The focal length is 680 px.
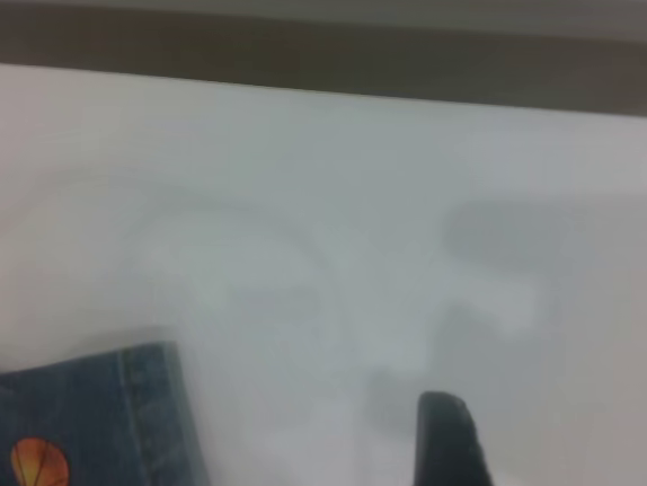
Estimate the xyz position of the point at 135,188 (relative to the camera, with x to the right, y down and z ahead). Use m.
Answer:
(-0.088, -0.025, 0.321)

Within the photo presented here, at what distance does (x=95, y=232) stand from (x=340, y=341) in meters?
0.125

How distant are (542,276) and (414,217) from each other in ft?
0.202

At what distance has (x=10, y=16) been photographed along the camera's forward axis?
1.135 ft

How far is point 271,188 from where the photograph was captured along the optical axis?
0.316 meters

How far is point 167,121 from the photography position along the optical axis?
324 mm

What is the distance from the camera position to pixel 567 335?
0.298 m

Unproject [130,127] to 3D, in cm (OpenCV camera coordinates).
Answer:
(-9.1, -5.4, 32.5)

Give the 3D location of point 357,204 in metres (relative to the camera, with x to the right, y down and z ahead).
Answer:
(0.016, -0.017, 0.312)

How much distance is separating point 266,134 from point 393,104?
0.060 meters

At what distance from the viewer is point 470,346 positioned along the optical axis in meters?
0.300

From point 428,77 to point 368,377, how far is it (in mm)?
143

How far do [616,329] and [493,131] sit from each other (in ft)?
0.332

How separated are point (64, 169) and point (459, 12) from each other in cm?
20.0

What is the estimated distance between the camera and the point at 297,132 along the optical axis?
1.044ft

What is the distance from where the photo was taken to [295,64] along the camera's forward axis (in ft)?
1.086

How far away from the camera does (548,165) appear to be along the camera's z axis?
1.007ft

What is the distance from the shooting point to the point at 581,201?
304mm
